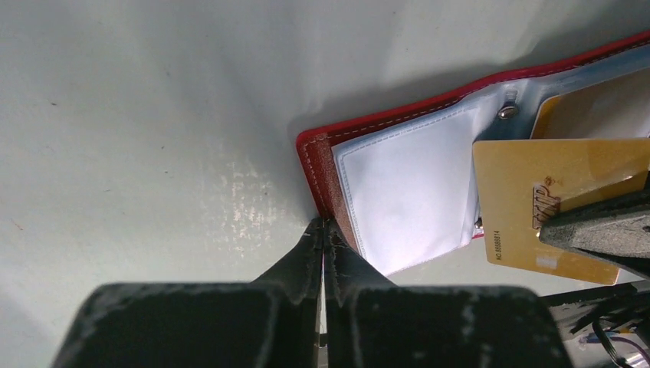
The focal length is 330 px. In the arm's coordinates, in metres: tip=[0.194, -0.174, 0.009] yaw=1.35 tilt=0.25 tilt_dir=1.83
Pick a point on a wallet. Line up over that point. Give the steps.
Wallet: at (386, 160)
Where the gripper would land: (322, 221)
Error right in the picture: about 0.025 m
Error up in the picture: about 0.036 m
Picture right, in the arm's axes = (cos(yaw), sin(yaw)) = (cos(1.35), sin(1.35)) = (0.219, 0.976)
Picture up, in the arm's axes = (-sin(yaw), cos(yaw)) = (-0.976, 0.219)
Move = error right * picture right + error up * picture up = 0.025 * (0.219, 0.976) + 0.036 * (-0.976, 0.219) = (-0.030, 0.032) m
New position = tip + move = (0.194, -0.174) + (-0.030, 0.032) = (0.164, -0.142) m
Length of the move = sqrt((-0.030)^2 + 0.032^2) = 0.044 m
Lined up before moving (within 0.02 m)? 0.044 >= 0.02, so no
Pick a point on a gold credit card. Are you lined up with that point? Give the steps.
Gold credit card: at (543, 176)
Where the gripper would land: (322, 221)
Error right in the picture: about 0.087 m
Error up in the picture: about 0.029 m
Picture right, in the arm's axes = (cos(yaw), sin(yaw)) = (cos(1.35), sin(1.35)) = (0.219, 0.976)
Picture up, in the arm's axes = (-sin(yaw), cos(yaw)) = (-0.976, 0.219)
Move = error right * picture right + error up * picture up = 0.087 * (0.219, 0.976) + 0.029 * (-0.976, 0.219) = (-0.009, 0.091) m
New position = tip + move = (0.194, -0.174) + (-0.009, 0.091) = (0.185, -0.083) m
Length of the move = sqrt((-0.009)^2 + 0.091^2) = 0.091 m
Lined up (within 0.02 m)? 0.091 >= 0.02, so no
